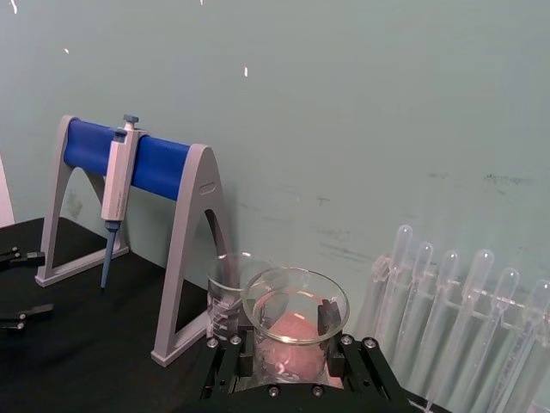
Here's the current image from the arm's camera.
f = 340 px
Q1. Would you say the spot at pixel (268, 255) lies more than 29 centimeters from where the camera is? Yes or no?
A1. Yes

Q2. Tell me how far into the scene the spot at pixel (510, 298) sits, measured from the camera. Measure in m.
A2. Depth: 0.333 meters.

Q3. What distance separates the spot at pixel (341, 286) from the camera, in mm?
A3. It's about 440 millimeters away.

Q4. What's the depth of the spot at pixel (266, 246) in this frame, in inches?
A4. Somewhere near 19.4 inches.

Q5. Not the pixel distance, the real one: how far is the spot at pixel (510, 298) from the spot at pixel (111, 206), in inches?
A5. Best guess: 18.2 inches.

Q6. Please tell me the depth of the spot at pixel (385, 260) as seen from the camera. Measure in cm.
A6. 38.3 centimeters.

